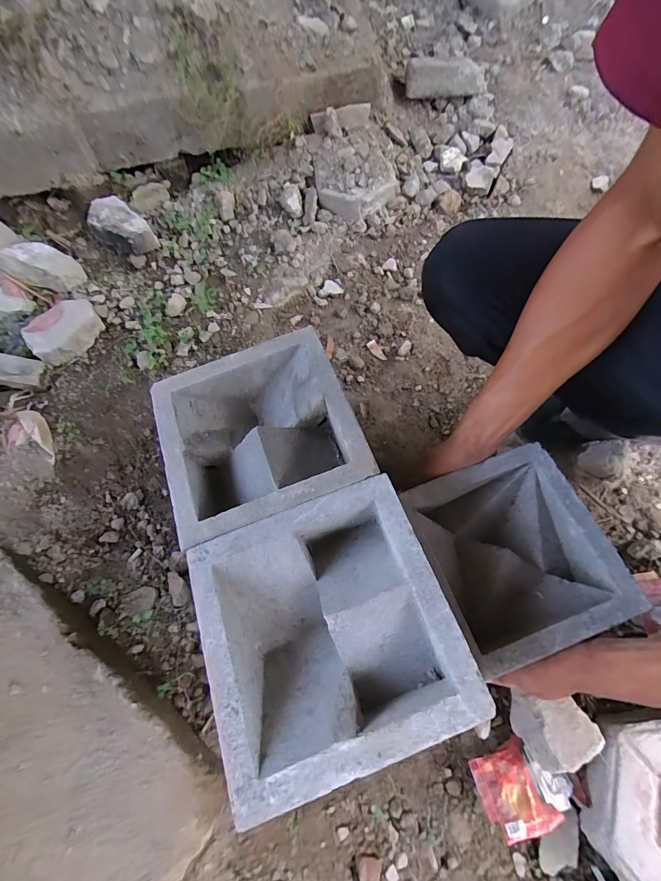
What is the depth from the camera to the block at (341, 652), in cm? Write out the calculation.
Edges: (225, 779), (477, 663)
True size across the line of sight ≈ 24.3 cm
Size in pixels = sqrt((477 - 225)^2 + (779 - 663)^2) = 277 px
Focal length ≈ 370 px
Distance from the camera = focal length * true size / size in pixels = 370 * 24.3 / 277 = 32.5 cm
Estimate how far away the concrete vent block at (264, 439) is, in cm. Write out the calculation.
Edges: (164, 469), (345, 395)
True size across the line of sight ≈ 21.8 cm
Size in pixels = sqrt((345 - 164)^2 + (469 - 395)^2) = 196 px
Distance from the camera = focal length * true size / size in pixels = 370 * 21.8 / 196 = 41.2 cm
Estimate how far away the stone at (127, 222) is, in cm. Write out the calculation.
Edges: (91, 201), (150, 252)
True size across the line of sight ≈ 19.0 cm
Size in pixels = sqrt((150 - 91)^2 + (252 - 201)^2) = 78 px
Distance from the camera = focal length * true size / size in pixels = 370 * 19.0 / 78 = 90.1 cm
